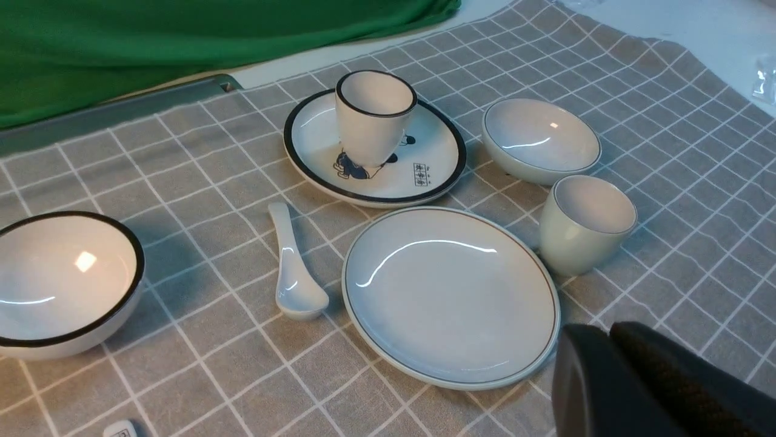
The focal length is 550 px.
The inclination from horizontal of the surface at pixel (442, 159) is 23 degrees.
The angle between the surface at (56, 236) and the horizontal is 49 degrees.
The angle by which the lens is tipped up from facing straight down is 44 degrees.
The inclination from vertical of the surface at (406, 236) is 66 degrees.
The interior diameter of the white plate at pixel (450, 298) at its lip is 16.5 cm.
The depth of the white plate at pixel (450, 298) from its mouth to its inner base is 1.3 cm.
